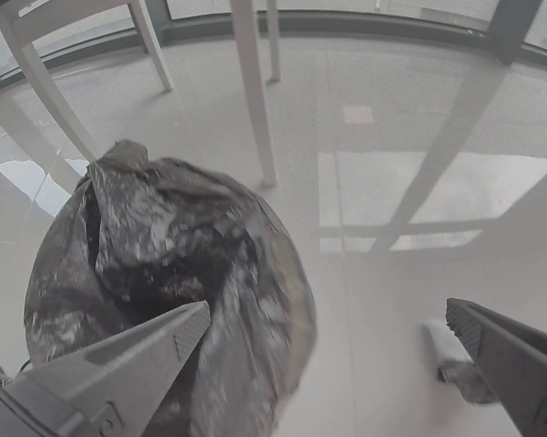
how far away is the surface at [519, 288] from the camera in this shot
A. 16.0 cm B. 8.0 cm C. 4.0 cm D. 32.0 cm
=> D
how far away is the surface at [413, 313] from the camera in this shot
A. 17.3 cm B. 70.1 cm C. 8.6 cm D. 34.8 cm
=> D
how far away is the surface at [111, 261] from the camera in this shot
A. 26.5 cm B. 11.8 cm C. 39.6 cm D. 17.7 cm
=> D
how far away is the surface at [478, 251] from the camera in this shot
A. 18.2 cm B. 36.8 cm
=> B
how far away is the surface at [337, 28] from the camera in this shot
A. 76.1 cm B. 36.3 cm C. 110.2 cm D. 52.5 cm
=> A
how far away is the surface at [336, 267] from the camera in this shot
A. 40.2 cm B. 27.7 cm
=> A
